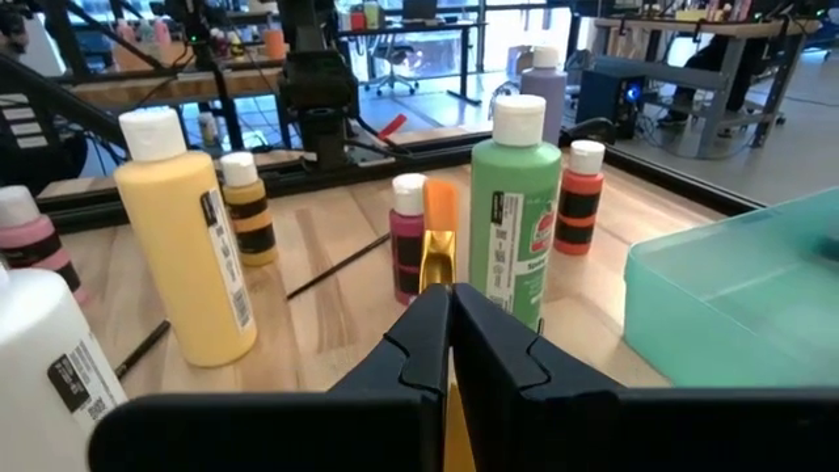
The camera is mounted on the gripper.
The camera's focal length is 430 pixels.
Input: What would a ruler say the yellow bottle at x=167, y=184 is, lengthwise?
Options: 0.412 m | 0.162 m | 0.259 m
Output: 0.162 m
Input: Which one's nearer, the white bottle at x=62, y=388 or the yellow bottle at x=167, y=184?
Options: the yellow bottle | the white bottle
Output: the white bottle
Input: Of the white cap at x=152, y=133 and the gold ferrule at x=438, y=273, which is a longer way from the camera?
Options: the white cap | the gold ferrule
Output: the white cap
